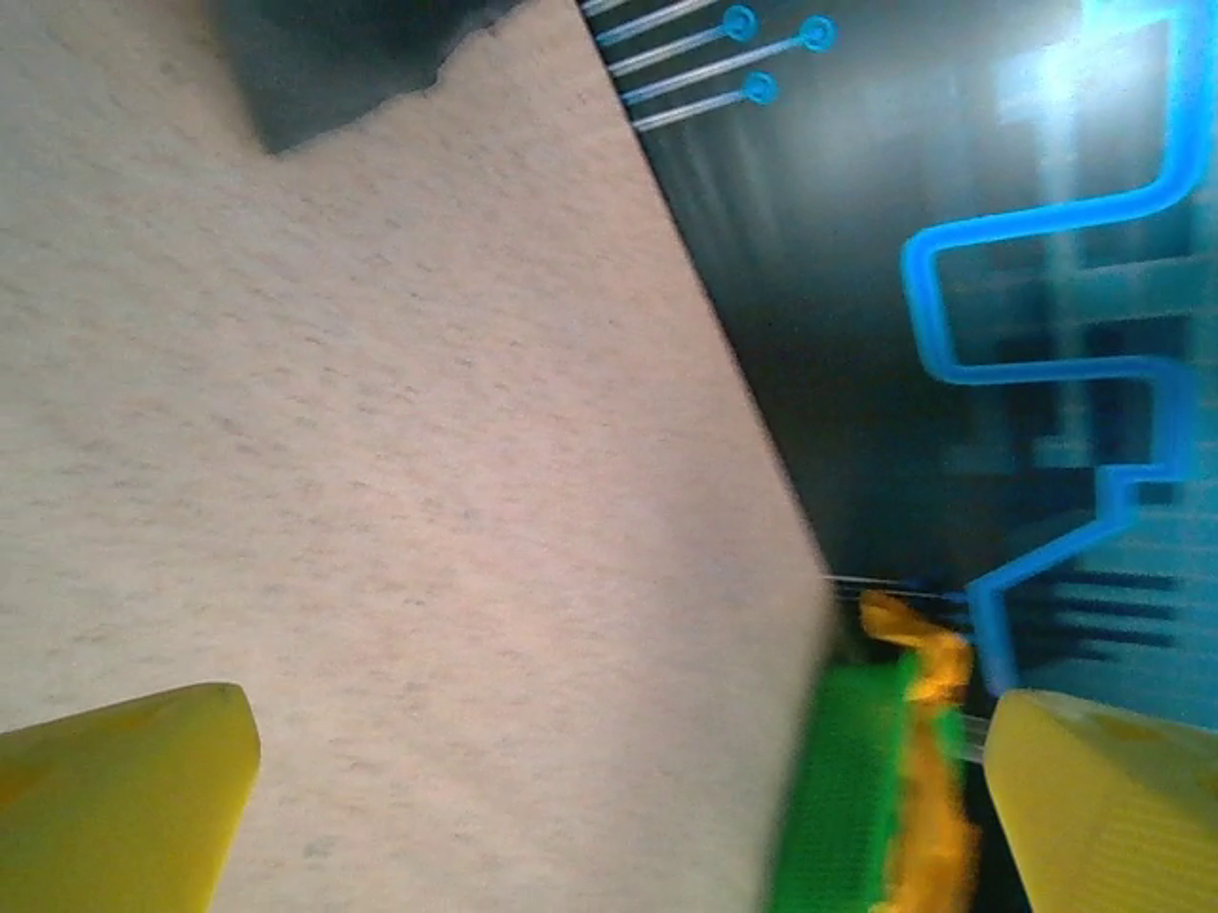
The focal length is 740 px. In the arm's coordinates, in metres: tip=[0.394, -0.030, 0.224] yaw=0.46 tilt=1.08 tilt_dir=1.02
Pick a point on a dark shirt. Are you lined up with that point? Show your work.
Dark shirt: at (353, 58)
Going straight down, the gripper lands: left of the image
Offset right in the image ≈ 0.074 m
Offset up in the image ≈ 0.168 m
Image right, in the arm's axes = (cos(yaw), sin(yaw)) = (cos(0.46), sin(0.46)) = (0.896, 0.444)
Image up, in the arm's axes = (-sin(yaw), cos(yaw)) = (-0.444, 0.896)
Move = offset right × image right + offset up × image up = 0.074 × (0.896, 0.444) + 0.168 × (-0.444, 0.896) = (-0.008, 0.183) m
Goal = tip + move = (0.394, -0.030) + (-0.008, 0.183) = (0.386, 0.153) m
Length of the move = √((-0.008)² + 0.183²) = 0.183 m
Lined up (within 0.02 m)? 0.183 ≥ 0.02, so no
